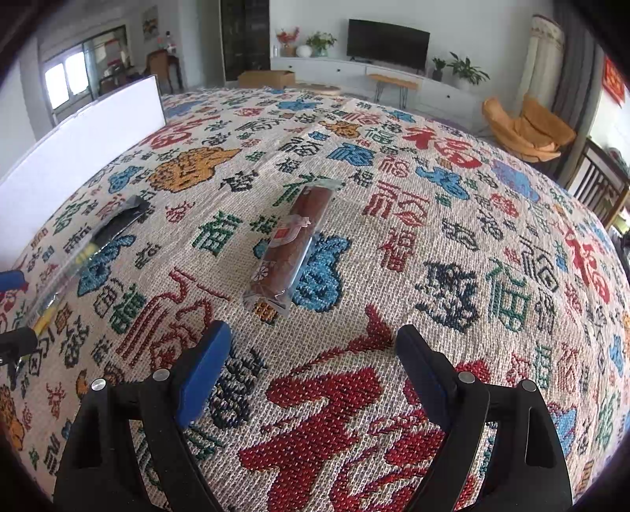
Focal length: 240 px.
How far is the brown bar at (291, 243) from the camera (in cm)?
13.5
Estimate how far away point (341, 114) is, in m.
0.313
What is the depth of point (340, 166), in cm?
21.1
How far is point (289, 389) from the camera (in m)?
0.099
